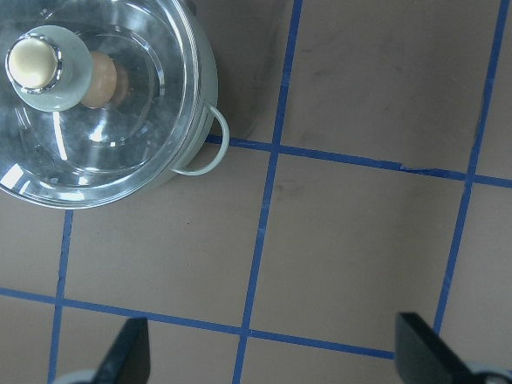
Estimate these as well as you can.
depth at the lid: 311 millimetres
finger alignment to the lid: 155 millimetres left, then 152 millimetres up
